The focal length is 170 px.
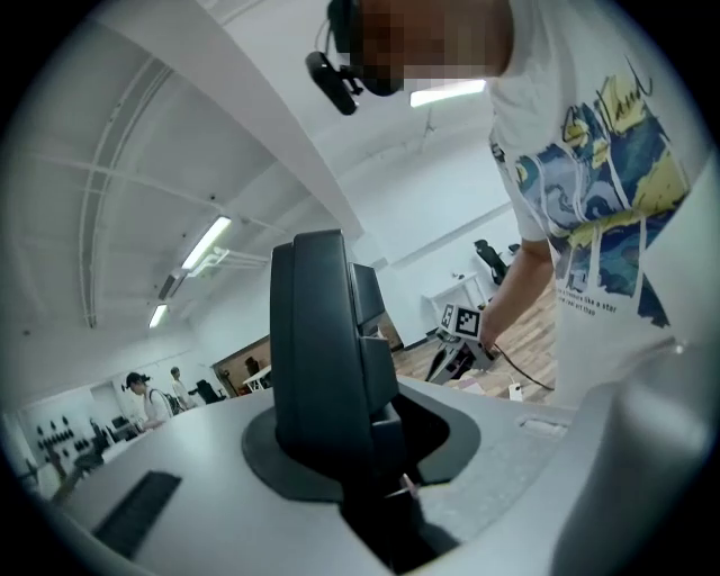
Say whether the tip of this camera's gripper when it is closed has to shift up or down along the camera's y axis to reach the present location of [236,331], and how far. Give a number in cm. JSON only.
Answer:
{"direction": "down", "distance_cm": 90.7}

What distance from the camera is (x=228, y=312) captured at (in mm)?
3361

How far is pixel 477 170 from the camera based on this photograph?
258.1cm

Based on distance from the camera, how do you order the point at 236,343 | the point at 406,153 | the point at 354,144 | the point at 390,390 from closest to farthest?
1. the point at 390,390
2. the point at 354,144
3. the point at 406,153
4. the point at 236,343

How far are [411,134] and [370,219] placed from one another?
1.821 metres

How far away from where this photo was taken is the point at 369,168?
9.250ft

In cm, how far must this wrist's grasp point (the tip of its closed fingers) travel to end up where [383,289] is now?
288.0

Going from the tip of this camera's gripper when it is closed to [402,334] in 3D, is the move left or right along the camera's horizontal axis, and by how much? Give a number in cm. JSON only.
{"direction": "right", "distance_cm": 74.4}

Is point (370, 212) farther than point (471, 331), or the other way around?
point (370, 212)

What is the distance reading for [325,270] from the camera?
0.248ft

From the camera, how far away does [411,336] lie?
2934 millimetres

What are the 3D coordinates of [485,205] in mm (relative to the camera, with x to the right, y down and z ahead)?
(2393, -1615, 2629)

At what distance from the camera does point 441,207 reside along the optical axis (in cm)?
275.3

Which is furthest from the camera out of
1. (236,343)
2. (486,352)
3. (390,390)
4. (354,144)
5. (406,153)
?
(236,343)

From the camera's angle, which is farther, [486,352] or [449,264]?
[449,264]

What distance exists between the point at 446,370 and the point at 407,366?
8.028ft

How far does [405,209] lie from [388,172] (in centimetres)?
81.1

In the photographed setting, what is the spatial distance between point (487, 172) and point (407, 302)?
123.69 inches

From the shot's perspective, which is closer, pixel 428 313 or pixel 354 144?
pixel 354 144

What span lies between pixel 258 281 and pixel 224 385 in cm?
308.0

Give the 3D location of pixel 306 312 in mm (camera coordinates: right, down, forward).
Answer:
(-23, 10, 70)

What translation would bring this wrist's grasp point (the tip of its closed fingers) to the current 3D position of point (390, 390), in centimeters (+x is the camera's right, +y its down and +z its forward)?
(0.6, -0.6, -3.9)

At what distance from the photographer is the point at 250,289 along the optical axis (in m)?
3.301

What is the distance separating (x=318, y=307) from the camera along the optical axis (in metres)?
0.071

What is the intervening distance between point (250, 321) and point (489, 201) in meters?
5.511

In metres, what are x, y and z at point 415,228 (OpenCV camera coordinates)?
(0.982, -1.076, 2.839)

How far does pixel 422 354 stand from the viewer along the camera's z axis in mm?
2510
